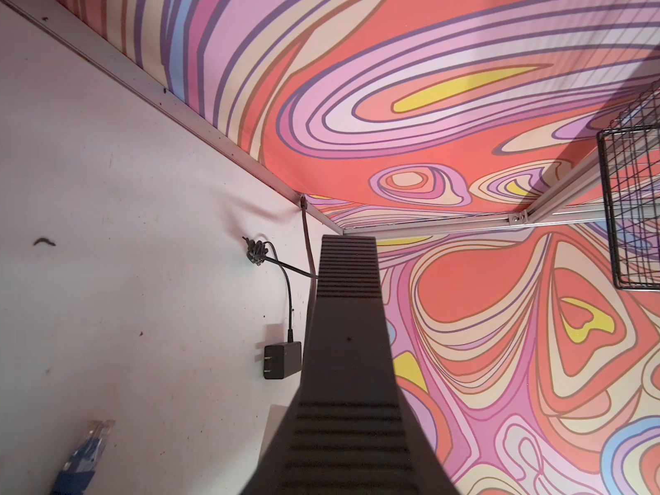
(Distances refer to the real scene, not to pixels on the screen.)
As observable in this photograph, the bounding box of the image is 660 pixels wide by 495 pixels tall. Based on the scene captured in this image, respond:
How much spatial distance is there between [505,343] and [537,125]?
480 mm

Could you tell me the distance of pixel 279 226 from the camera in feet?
1.29

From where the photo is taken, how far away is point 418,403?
0.67m

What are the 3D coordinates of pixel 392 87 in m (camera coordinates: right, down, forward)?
(0.063, -0.149, 0.269)

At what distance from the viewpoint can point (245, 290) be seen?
0.31 meters

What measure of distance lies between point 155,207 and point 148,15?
0.405 feet

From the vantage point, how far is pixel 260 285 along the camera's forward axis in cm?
34.1

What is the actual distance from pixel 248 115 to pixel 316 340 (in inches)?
11.23

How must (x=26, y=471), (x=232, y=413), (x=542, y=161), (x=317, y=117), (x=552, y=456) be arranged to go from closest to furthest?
(x=26, y=471), (x=232, y=413), (x=317, y=117), (x=542, y=161), (x=552, y=456)

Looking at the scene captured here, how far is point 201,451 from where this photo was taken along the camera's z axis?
24.3 cm

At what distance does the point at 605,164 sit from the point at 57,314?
17.37 inches

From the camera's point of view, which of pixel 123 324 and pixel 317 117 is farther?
pixel 317 117

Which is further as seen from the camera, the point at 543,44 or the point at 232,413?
the point at 232,413

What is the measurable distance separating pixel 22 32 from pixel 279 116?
0.606 ft

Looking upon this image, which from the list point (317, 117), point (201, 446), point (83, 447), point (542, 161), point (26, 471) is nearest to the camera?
point (26, 471)

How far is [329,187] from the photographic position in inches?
19.40

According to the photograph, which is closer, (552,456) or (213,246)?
(213,246)

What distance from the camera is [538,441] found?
0.57m

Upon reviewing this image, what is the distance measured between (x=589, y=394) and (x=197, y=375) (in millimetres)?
755

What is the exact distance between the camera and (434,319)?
26.87 inches

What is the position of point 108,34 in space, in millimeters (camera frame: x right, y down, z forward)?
(-158, -143, 207)

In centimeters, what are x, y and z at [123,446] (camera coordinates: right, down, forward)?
(-12.9, 11.6, 18.5)

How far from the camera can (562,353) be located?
581 millimetres
